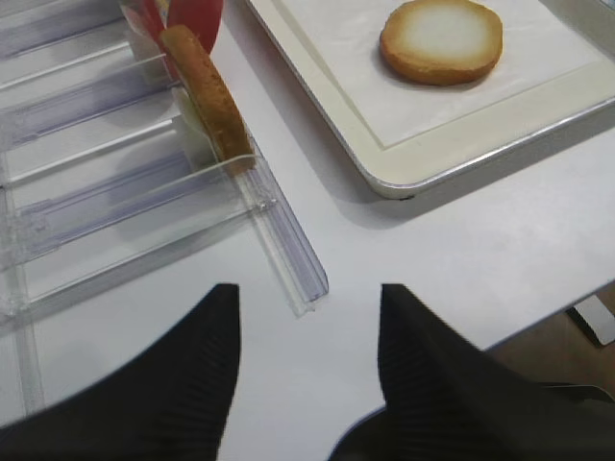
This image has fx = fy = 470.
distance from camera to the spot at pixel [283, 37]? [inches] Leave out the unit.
16.4
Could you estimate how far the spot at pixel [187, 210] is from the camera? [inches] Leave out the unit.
13.0
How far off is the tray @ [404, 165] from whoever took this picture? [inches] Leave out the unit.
13.3
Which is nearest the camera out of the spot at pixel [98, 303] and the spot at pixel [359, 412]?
spot at pixel [359, 412]
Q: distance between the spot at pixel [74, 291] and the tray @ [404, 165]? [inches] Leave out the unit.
9.3
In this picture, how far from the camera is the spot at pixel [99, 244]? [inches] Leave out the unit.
12.6
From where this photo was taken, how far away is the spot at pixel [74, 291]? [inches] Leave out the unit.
11.9
